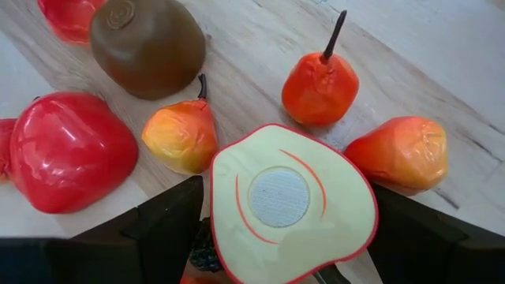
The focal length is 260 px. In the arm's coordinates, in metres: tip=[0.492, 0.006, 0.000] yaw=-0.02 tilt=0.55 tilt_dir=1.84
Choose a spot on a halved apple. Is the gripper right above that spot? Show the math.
Halved apple: pixel (293, 204)
Going straight down, the gripper lands at: (278, 186)
Gap right in the image ≈ 0.007 m
Gap up in the image ≈ -0.006 m
Image right, in the arm's axes = (cos(yaw), sin(yaw)) = (cos(-0.02), sin(-0.02)) = (1.000, -0.020)
Image up, in the arm's axes = (-sin(yaw), cos(yaw)) = (0.020, 1.000)
Move = gap right × image right + gap up × image up = 0.007 × (1.000, -0.020) + (-0.006) × (0.020, 1.000) = (0.007, -0.006) m
Goal = tip + move = (0.492, 0.006) + (0.007, -0.006) = (0.499, 0.000) m
Length of the move = √(0.007² + (-0.006)²) = 0.009 m
Lined up (within 0.02 m)? 0.009 < 0.02, so yes
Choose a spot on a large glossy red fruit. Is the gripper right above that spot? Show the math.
Large glossy red fruit: pixel (74, 151)
Going straight down, the gripper lands at: (278, 186)
Gap right in the image ≈ -0.088 m
Gap up in the image ≈ 0.015 m
Image right, in the arm's axes = (cos(yaw), sin(yaw)) = (cos(-0.02), sin(-0.02)) = (1.000, -0.020)
Image up, in the arm's axes = (-sin(yaw), cos(yaw)) = (0.020, 1.000)
Move = gap right × image right + gap up × image up = -0.088 × (1.000, -0.020) + 0.015 × (0.020, 1.000) = (-0.088, 0.017) m
Goal = tip + move = (0.492, 0.006) + (-0.088, 0.017) = (0.404, 0.023) m
Length of the move = √((-0.088)² + 0.017²) = 0.090 m
Lined up (within 0.02 m)? 0.090 ≥ 0.02, so no
